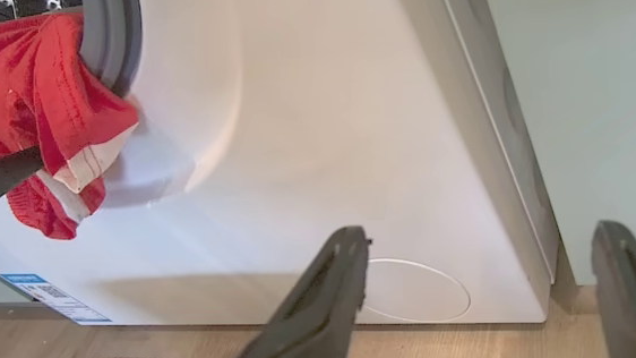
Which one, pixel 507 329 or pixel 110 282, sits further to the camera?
pixel 110 282

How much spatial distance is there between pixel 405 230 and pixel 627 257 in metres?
0.320

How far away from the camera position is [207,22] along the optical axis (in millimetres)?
323

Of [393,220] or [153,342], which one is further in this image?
[153,342]

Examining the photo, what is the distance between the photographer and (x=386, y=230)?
40.6 centimetres

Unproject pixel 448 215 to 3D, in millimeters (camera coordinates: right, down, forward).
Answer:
(89, 26, 369)

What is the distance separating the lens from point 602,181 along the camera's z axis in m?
0.299

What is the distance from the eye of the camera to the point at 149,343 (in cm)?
72.6

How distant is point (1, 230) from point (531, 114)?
1.683 ft

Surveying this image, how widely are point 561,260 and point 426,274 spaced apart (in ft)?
0.464

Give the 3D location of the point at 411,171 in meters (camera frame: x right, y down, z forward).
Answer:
(0.059, -0.004, 0.344)

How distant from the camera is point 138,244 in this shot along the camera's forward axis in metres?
0.537

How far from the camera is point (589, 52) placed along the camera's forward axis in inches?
9.30

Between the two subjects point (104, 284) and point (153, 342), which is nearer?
point (104, 284)

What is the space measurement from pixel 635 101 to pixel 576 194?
0.275 ft

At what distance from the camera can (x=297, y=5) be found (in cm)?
27.4

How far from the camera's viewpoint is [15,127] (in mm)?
402

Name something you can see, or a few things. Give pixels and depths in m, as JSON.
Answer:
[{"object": "grey gasket", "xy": [111, 15], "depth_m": 0.348}]
